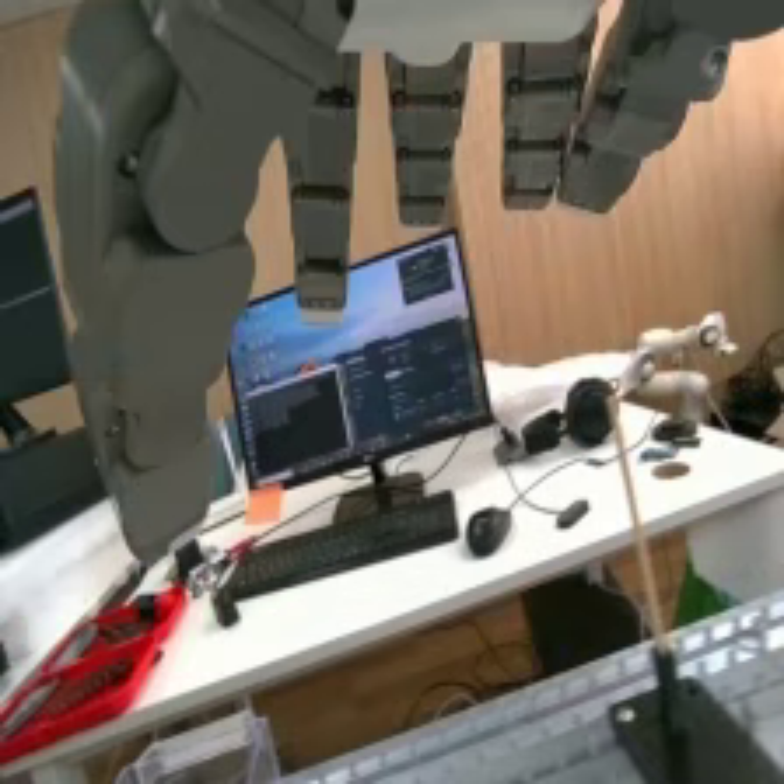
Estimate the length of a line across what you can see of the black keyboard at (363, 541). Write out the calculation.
Physical size ≈ 42.2 cm
Edges: (230, 581), (452, 515)
Size in the image = √((452 - 230)² + (581 - 515)²) = 232 px
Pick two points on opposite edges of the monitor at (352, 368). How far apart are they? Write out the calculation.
Physical size ≈ 53.7 cm
Edges: (235, 407), (474, 328)
Size in the image = √((474 - 235)² + (407 - 328)²) = 252 px
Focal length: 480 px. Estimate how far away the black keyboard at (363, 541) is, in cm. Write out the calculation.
Depth = focal length × physical size / size in the image = 480 × 42.2 / 232 = 87.3 cm
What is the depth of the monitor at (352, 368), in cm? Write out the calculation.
Depth = focal length × physical size / size in the image = 480 × 53.7 / 252 = 102.3 cm
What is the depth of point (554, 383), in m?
1.097
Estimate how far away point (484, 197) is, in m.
2.533
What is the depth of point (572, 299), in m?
2.622
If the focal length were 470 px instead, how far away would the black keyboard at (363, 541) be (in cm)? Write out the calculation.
Depth = focal length × physical size / size in the image = 470 × 42.2 / 232 = 85.5 cm
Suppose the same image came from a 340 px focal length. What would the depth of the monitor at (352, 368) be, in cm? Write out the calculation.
Depth = focal length × physical size / size in the image = 340 × 53.7 / 252 = 72.5 cm
